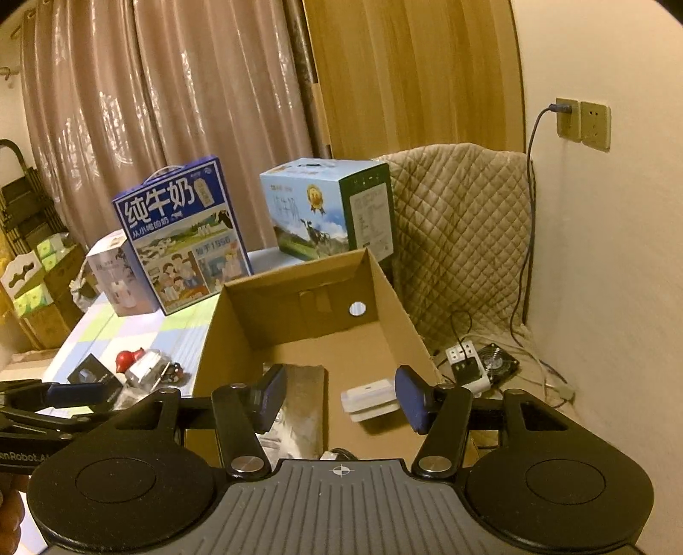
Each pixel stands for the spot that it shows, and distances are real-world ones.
Point (456, 415) lies at a distance from point (508, 86) of about 82.5 cm.
Point (306, 480) lies at a distance from point (358, 202) of about 51.5 cm.
Point (514, 81) lies at a distance from point (283, 434) of about 86.4 cm.
From the viewpoint, point (358, 202) is farther than point (456, 415) by approximately 45.2 cm.
Between point (508, 86) and point (306, 480), the one more in the foreground is point (306, 480).
From the look of it, point (283, 434) is 30.9 cm from the camera.
